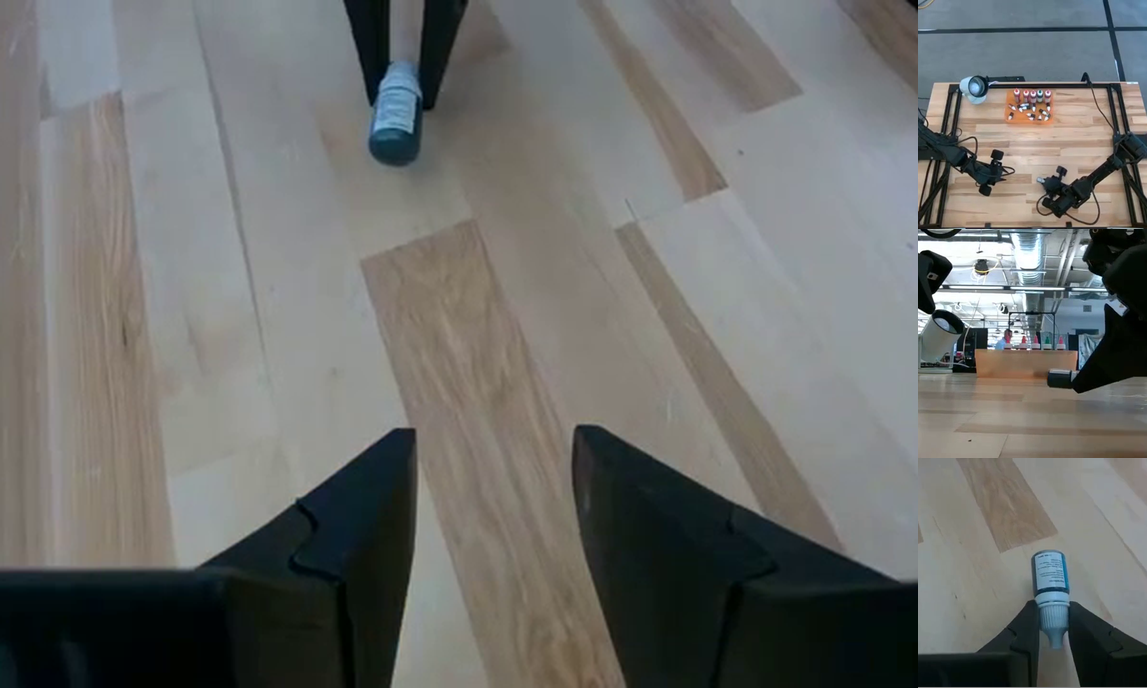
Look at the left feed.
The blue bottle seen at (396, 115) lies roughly 0.156 m from the fingertips.
